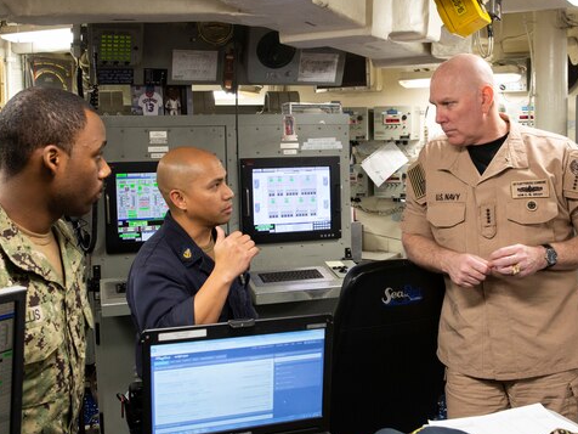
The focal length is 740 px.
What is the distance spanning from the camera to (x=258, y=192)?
438 cm

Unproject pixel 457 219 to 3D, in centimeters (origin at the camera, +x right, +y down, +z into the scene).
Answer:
(60, 1, 264)

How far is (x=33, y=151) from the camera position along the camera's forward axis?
5.66 ft

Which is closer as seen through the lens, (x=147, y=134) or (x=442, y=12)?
(x=442, y=12)

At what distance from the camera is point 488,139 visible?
8.68 ft

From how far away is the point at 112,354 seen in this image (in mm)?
4072

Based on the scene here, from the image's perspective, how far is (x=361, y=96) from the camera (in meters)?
8.91

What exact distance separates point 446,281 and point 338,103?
2343 millimetres

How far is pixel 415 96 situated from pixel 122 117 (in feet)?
16.6

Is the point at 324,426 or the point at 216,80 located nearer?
the point at 324,426

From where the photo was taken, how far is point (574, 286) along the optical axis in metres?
2.59

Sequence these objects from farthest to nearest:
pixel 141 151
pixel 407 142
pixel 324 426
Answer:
pixel 407 142, pixel 141 151, pixel 324 426

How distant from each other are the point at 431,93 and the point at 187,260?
1.11 metres

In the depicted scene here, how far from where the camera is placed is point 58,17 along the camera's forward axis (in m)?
3.50

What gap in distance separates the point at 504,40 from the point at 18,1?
562cm

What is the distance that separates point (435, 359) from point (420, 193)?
2.36 feet

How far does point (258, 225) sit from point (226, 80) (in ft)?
2.95

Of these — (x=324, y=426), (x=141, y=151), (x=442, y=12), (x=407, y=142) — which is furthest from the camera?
(x=407, y=142)

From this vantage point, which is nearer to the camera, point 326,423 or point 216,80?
point 326,423

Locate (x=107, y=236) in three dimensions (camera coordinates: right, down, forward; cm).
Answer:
(-102, 11, 414)

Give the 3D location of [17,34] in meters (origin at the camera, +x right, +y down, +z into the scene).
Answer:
(-2.16, -1.45, 5.87)

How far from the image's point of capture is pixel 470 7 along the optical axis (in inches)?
132

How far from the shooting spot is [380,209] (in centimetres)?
827
